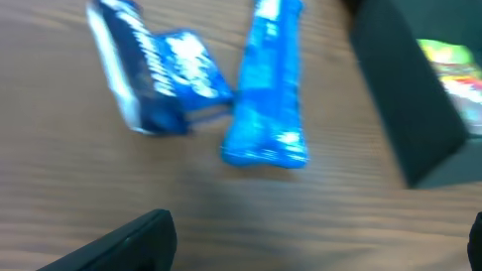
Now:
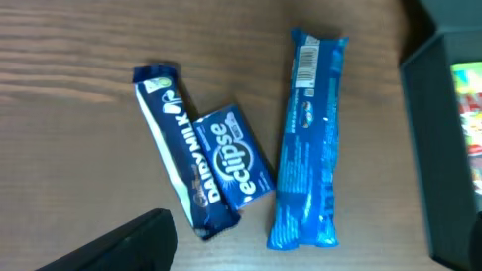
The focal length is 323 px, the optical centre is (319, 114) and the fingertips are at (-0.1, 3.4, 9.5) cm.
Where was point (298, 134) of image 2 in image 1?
[261, 45]
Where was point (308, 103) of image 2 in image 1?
[272, 24]
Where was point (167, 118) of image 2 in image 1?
[117, 20]
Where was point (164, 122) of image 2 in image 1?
[113, 22]
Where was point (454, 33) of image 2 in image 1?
out of view
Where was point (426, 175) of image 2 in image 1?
[386, 106]
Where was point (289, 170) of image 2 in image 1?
[251, 72]
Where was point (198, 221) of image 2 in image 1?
[146, 118]
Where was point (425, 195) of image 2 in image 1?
[389, 127]
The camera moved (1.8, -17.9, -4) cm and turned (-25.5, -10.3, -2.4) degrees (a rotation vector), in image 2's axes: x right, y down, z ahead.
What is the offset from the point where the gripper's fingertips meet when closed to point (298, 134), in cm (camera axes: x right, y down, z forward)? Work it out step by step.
In image 1: (261, 45)
Lens distortion: small
With the camera's turn undone = (261, 45) rotated by (25.5, 10.3, 2.4) degrees = (321, -133)
Parallax in y = -133 - 134 = -267 px
Pixels from centre = -133 - 114 = -247 px
Depth = (focal length × move down - pixels from centre × move ahead) / parallax = (323 × (-17.9) - (-247) × (-4)) / (-267) = (-5781.7 - 988) / (-267) = -6769.7 / (-267) = 25.4 cm
Right of the camera = (x - centre x) × depth / focal length = (298 - 319) × 25.4 / 323 = -1.7 cm
Down from the camera = (y - centre y) × depth / focal length = (134 - 114) × 25.4 / 323 = 1.6 cm
Offset = (right, down, depth) - fingertips = (-1.7, 1.6, 25.4) - (-0.1, 3.4, 9.5) = (-1.6, -1.8, 15.9) cm
Between the fingers? no
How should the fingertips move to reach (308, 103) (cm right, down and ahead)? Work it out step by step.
In image 1: (272, 24)
Lens distortion: small
With the camera's turn undone = (272, 24) rotated by (25.5, 10.3, 2.4) degrees = (335, -167)
Parallax in y = -167 - 103 = -270 px
Pixels from centre = -167 - 114 = -281 px
Depth = (focal length × move down - pixels from centre × move ahead) / parallax = (323 × (-17.9) - (-281) × (-4)) / (-270) = (-5781.7 - 1124) / (-270) = -6905.7 / (-270) = 25.6 cm
Right of the camera = (x - centre x) × depth / focal length = (308 - 319) × 25.6 / 323 = -0.9 cm
Down from the camera = (y - centre y) × depth / focal length = (103 - 114) × 25.6 / 323 = -0.9 cm
Offset = (right, down, depth) - fingertips = (-0.9, -0.9, 25.6) - (-0.1, 3.4, 9.5) = (-0.8, -4.3, 16.1) cm
Between the fingers? no
